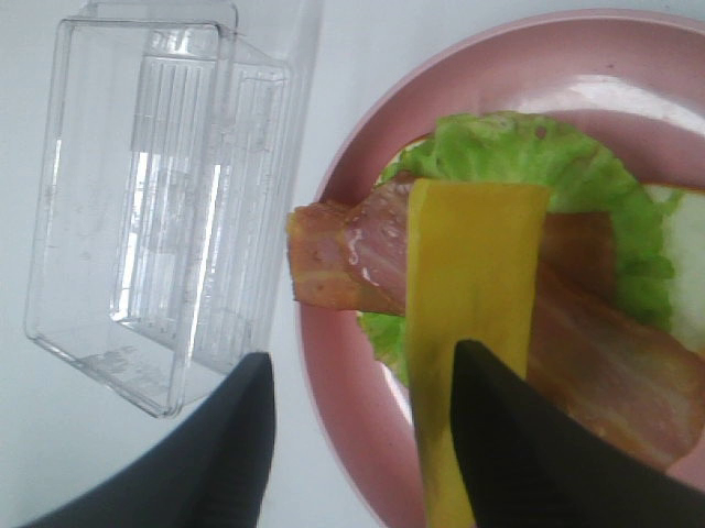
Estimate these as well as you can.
real distance the spot at <513, 127> to the spot at <496, 376> ... 115 mm
camera-to-spot at <513, 127> distance ... 190 mm
the spot at <496, 376> range from camera ... 100 mm
the spot at <67, 119> z distance from camera ... 325 mm
closer to camera (the spot at <340, 196> vs the spot at <95, 300>) ... the spot at <340, 196>
farther one between the spot at <697, 42> and the spot at <125, 211> ... the spot at <125, 211>
distance the spot at <125, 211> to the spot at <95, 300> ... 66 mm
estimated 3D distance, the spot at <67, 119> to the spot at <340, 196> ... 194 mm
